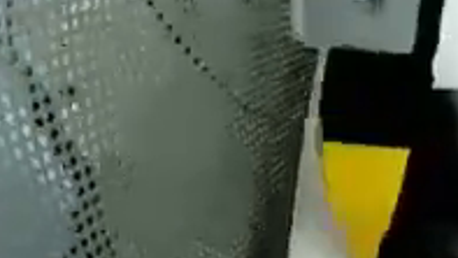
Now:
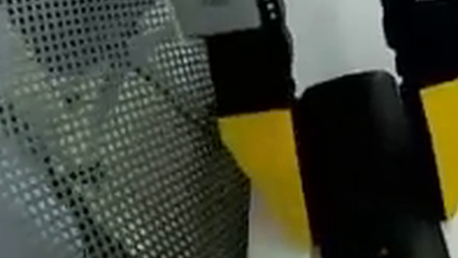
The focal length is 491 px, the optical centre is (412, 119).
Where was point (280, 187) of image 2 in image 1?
[361, 219]
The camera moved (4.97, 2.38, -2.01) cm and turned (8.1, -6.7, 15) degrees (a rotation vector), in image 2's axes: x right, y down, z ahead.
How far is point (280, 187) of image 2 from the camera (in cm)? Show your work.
Same point in image 1: (361, 219)
Lens distortion: small
Corrected for the turn = (361, 219) rotated by (-8.1, 6.7, -15) degrees = (455, 296)
Shift in x = 455 - 280 = 175 px
Pixels from centre = 455 - 412 = 43 px
Depth = (focal length × move right - pixels from centre × move ahead) / shift = (491 × 4.97 - 43 × (-2.01)) / 175 = (2440.27 - (-86.43)) / 175 = 2526.7 / 175 = 14.4 cm
